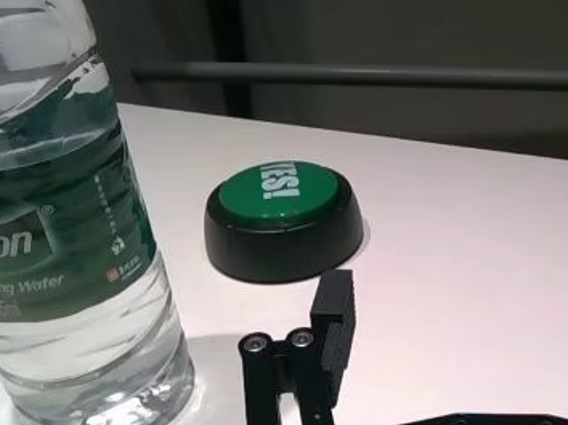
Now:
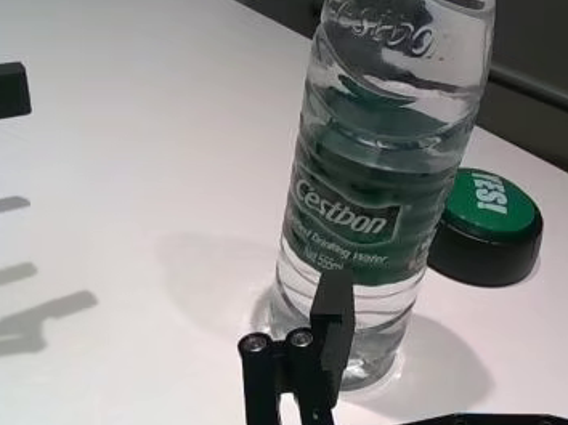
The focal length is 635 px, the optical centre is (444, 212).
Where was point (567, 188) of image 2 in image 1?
[400, 153]
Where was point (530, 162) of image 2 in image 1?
[357, 141]
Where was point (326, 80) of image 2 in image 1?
out of view
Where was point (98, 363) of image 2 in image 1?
out of view
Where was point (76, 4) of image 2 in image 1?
out of view
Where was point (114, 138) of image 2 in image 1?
out of view
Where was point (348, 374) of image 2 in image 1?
out of view
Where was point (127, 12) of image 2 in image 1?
out of view
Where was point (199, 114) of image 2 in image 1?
out of view
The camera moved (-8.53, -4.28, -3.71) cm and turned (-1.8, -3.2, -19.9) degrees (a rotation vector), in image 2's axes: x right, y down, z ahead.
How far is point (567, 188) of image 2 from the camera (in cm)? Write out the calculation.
Match in image 1: (400, 153)
Lens distortion: small
With the camera's turn undone = (400, 153) rotated by (1.8, 3.2, 19.9) degrees = (461, 128)
Disparity in x = 461 − 567 = -106 px
Pixels from centre = 461 − 444 = 17 px
Depth = (focal length × move right − pixels from centre × move ahead) ÷ disparity = (635 × (-8.53) − 17 × (-3.71)) ÷ (-106) = (-5416.55 − (-63.07)) ÷ (-106) = -5353.48 ÷ (-106) = 50.5 cm
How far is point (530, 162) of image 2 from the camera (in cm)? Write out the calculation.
Match in image 1: (357, 141)
Lens distortion: small
With the camera's turn undone = (357, 141) rotated by (1.8, 3.2, 19.9) degrees = (425, 102)
Disparity in x = 425 − 530 = -105 px
Pixels from centre = 425 − 444 = -19 px
Depth = (focal length × move right − pixels from centre × move ahead) ÷ disparity = (635 × (-8.53) − (-19) × (-3.71)) ÷ (-105) = (-5416.55 − 70.49) ÷ (-105) = -5487.04 ÷ (-105) = 52.3 cm
